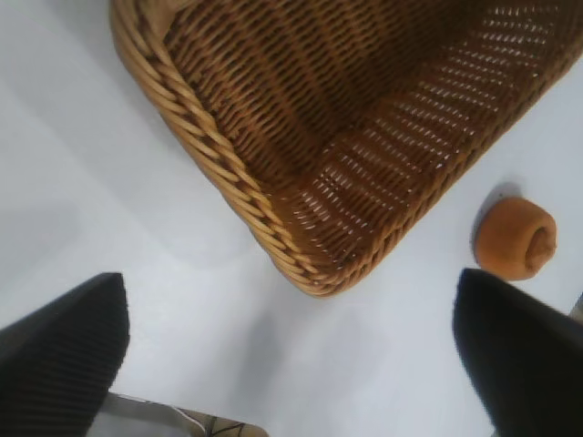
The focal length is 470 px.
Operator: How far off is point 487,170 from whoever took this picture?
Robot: 0.447 m
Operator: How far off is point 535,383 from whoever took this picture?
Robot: 0.090 m
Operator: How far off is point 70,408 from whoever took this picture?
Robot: 0.096 m
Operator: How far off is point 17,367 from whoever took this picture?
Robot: 0.077 m
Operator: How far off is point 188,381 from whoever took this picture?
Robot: 0.340 m
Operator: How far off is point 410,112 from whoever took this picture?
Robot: 0.311 m
